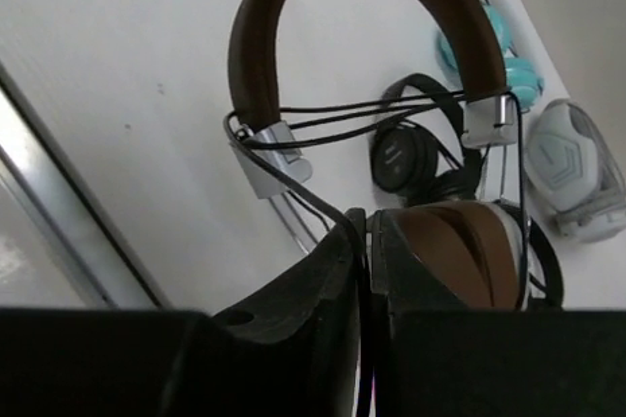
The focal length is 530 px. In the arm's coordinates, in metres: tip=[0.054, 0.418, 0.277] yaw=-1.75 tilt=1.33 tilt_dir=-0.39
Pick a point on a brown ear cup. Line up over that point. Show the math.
Brown ear cup: at (466, 250)
Where the gripper would land: (117, 298)
Error right in the image ≈ 0.092 m
Error up in the image ≈ 0.010 m
Image right, in the arm's axes = (cos(yaw), sin(yaw)) = (cos(-1.75), sin(-1.75)) = (-0.178, -0.984)
Image up, in the arm's axes = (-sin(yaw), cos(yaw)) = (0.984, -0.178)
Move = error right × image right + error up × image up = 0.092 × (-0.178, -0.984) + 0.010 × (0.984, -0.178) = (-0.007, -0.092) m
Target = tip + move = (0.054, 0.418) + (-0.007, -0.092) = (0.047, 0.326) m
Distance to move = √((-0.007)² + (-0.092)²) = 0.092 m
Lined up before moving (within 0.02 m)? 0.092 ≥ 0.02, so no
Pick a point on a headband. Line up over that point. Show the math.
Headband: at (269, 10)
Where the gripper would land: (117, 298)
Error right in the image ≈ -0.012 m (measured parallel to the ground, though from here the point appears right of the landing spot)
Error up in the image ≈ 0.098 m
Image right, in the arm's axes = (cos(yaw), sin(yaw)) = (cos(-1.75), sin(-1.75)) = (-0.178, -0.984)
Image up, in the arm's axes = (-sin(yaw), cos(yaw)) = (0.984, -0.178)
Move = error right × image right + error up × image up = -0.012 × (-0.178, -0.984) + 0.098 × (0.984, -0.178) = (0.099, -0.006) m
Target = tip + move = (0.054, 0.418) + (0.099, -0.006) = (0.153, 0.412) m
Distance to move = √(0.099² + (-0.006)²) = 0.099 m
Lined up before moving (within 0.02 m)? 0.099 ≥ 0.02, so no
